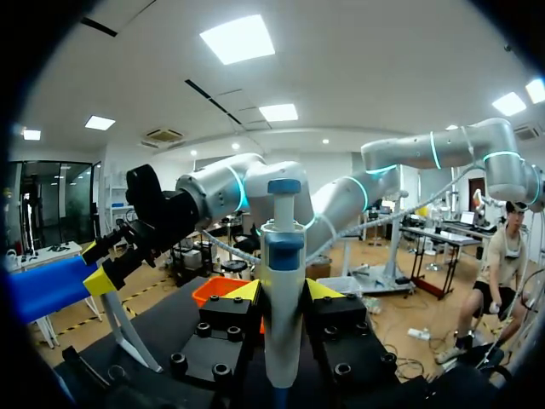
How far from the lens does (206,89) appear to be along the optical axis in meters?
1.91

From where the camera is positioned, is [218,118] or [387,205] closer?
[218,118]

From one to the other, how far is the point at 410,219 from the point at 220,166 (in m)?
4.68

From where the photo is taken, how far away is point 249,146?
4.77 meters

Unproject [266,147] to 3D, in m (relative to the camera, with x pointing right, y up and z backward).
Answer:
(-0.403, 1.853, -4.910)

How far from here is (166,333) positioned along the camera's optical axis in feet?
1.09

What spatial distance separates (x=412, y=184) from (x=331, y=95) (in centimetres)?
431.7

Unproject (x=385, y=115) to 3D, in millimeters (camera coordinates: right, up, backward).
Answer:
(1844, 1727, -2470)

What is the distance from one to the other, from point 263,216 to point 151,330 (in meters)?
0.47

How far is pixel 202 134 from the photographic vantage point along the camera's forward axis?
143.42 inches

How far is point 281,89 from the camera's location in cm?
207.8

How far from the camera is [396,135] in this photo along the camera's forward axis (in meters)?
3.11

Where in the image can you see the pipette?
(283, 290)

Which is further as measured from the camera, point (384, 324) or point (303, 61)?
point (303, 61)

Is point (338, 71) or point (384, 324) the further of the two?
point (338, 71)

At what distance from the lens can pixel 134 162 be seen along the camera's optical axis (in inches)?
139.79

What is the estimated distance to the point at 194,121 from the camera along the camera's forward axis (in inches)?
113.43

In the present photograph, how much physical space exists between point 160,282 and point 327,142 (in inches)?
180.15
